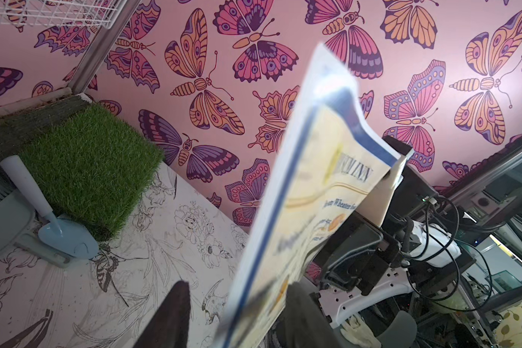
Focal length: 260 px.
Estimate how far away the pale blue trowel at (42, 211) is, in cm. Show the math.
Physical span ≈ 17.5 cm
Endpoints: (7, 174), (87, 258)
Apparent span = √((87 − 7)² + (258 − 174)²) = 116 px
Distance = focal length × physical span / apparent span = 260 × 17.5 / 116 = 39.2 cm
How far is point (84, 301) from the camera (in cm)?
38.9
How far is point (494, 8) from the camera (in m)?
0.62
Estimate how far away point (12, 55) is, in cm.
46.4
